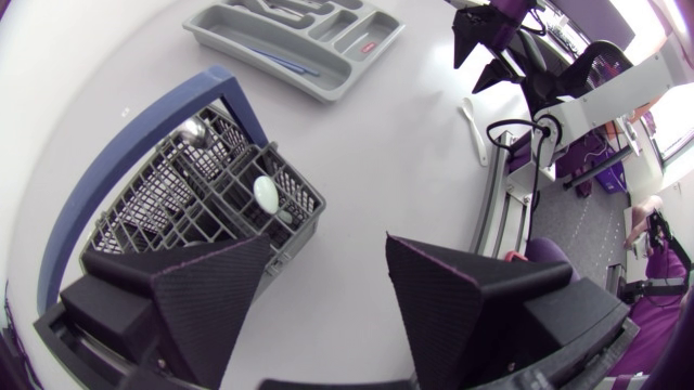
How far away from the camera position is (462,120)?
0.382 metres

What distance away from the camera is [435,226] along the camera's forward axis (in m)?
0.306

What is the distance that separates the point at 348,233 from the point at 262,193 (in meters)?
0.168

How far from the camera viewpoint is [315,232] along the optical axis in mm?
283

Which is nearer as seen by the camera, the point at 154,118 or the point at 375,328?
the point at 154,118

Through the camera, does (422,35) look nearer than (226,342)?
No

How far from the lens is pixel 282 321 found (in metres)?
0.243

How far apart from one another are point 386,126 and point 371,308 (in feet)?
0.827

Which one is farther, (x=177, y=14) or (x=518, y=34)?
(x=518, y=34)

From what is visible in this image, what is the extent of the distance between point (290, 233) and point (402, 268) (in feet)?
0.343

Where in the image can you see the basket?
(217,178)

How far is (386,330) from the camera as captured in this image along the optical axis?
25.0 centimetres

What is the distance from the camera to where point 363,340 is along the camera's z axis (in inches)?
9.59

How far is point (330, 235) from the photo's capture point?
11.34 inches

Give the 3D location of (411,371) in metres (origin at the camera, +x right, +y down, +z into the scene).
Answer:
(0.095, 0.248, 0.230)

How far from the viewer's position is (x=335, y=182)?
314 millimetres

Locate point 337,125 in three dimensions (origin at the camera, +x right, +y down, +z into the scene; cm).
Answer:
(0.1, -7.4, 34.6)

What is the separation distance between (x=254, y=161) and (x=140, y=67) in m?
0.467
